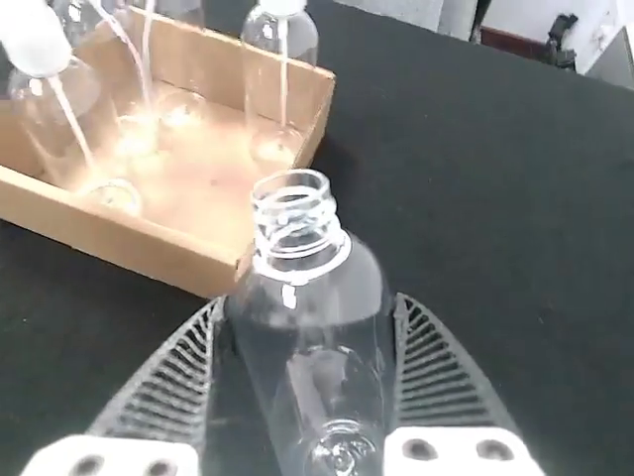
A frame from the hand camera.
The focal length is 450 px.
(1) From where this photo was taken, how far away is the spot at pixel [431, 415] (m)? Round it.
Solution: It's about 0.08 m away.
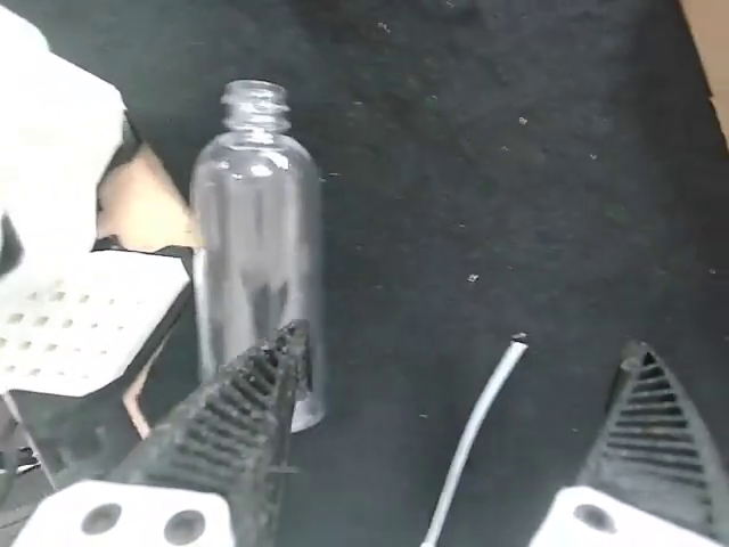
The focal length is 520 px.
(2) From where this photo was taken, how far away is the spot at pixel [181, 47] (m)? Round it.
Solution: It's about 0.18 m away.
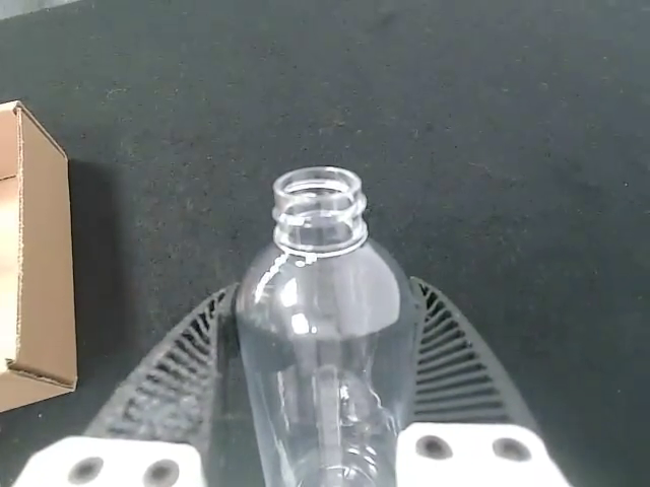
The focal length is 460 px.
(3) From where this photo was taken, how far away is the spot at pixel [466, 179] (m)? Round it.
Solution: It's about 0.26 m away.
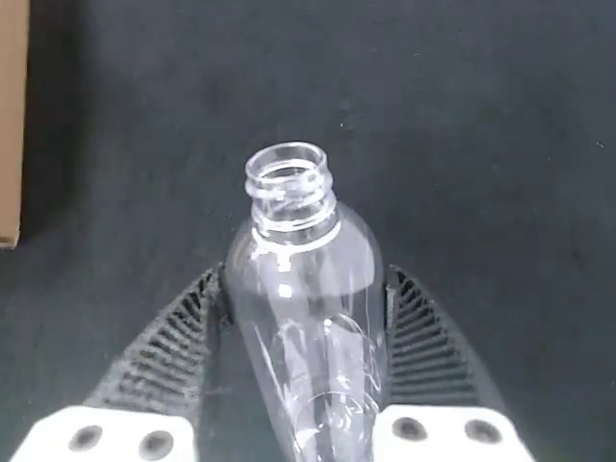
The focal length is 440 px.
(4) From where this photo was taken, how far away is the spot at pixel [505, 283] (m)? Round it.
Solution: It's about 0.23 m away.
